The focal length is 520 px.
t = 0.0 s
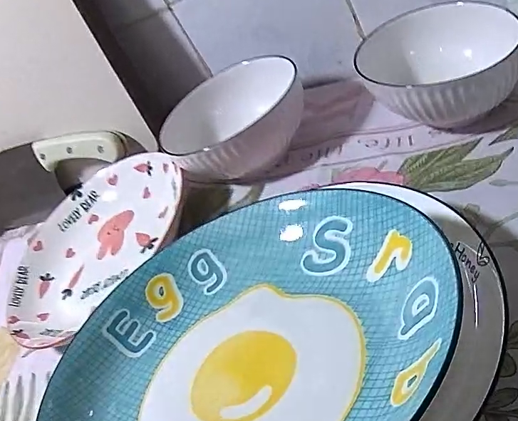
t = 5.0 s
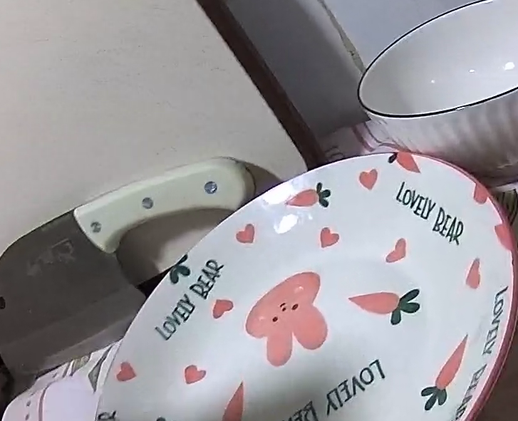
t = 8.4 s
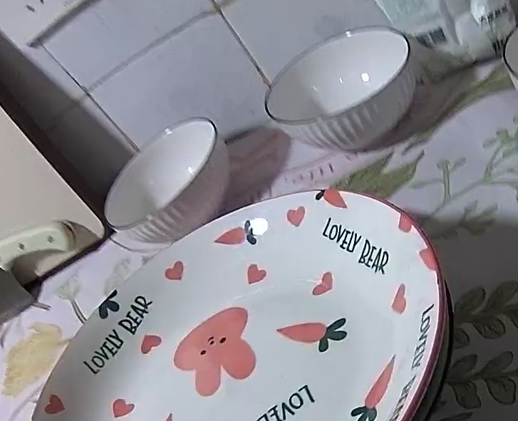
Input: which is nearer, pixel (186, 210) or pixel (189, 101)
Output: pixel (186, 210)
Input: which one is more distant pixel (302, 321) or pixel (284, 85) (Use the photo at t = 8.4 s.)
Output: pixel (284, 85)
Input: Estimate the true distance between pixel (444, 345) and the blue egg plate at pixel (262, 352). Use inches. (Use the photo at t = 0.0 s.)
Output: 3.5
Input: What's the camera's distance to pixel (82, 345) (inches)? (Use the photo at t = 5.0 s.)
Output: 13.6
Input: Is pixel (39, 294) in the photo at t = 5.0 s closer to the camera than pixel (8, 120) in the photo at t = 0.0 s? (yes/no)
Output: Yes
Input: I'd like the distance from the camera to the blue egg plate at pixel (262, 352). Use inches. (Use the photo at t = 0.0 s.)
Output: 8.3
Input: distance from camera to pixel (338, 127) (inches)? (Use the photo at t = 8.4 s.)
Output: 14.2
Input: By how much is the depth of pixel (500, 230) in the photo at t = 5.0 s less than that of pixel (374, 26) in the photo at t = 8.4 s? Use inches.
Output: 9.8
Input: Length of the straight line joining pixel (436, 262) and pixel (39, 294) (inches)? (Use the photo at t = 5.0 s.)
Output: 10.6
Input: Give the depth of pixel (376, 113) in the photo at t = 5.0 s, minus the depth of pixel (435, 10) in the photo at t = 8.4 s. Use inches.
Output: -5.9
